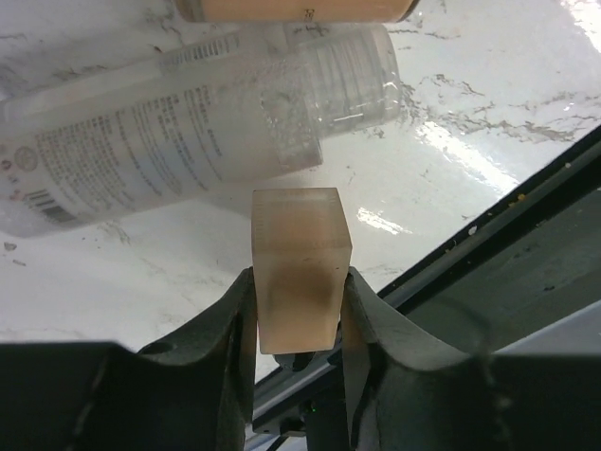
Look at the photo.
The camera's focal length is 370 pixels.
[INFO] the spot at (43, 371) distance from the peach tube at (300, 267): 9.4 cm
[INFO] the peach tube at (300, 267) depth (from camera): 12.4 cm
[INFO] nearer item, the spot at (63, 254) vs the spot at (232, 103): The spot at (232, 103)
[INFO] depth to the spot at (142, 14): 10.5 cm
